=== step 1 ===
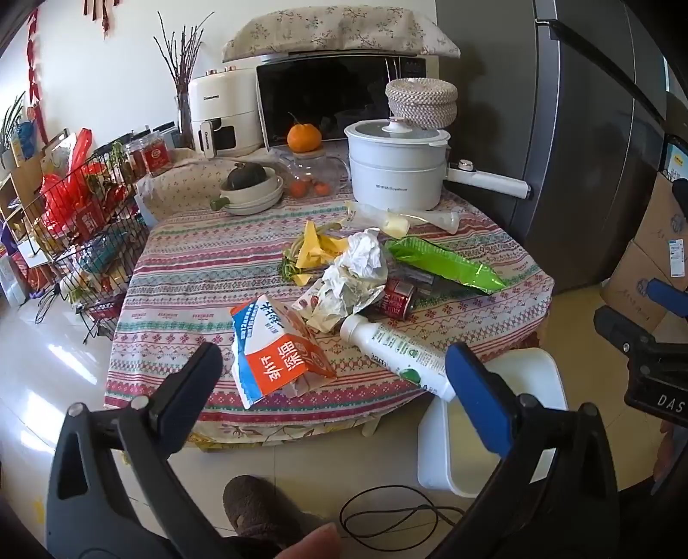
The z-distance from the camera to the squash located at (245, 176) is 23.0 inches.
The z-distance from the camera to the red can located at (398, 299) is 13.1 inches.
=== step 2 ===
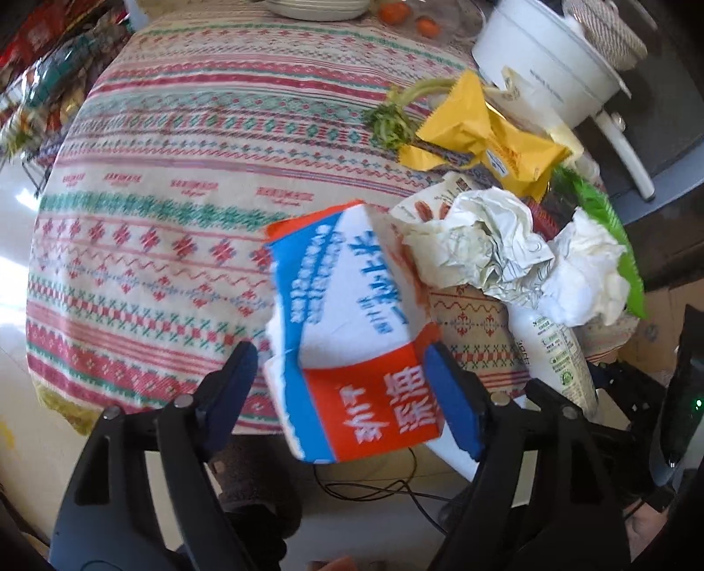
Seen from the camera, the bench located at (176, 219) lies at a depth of 6.2 inches.
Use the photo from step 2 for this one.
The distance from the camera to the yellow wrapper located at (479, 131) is 5.9 inches.
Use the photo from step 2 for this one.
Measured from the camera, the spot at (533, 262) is 4.9 inches away.
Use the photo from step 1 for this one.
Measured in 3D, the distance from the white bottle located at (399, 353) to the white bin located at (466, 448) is 12.9 inches.
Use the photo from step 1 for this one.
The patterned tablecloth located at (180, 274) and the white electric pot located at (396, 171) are 18.3 inches apart.
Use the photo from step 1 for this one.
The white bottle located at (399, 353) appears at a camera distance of 10.7 inches.
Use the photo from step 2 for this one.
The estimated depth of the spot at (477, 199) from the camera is 5.5 inches.
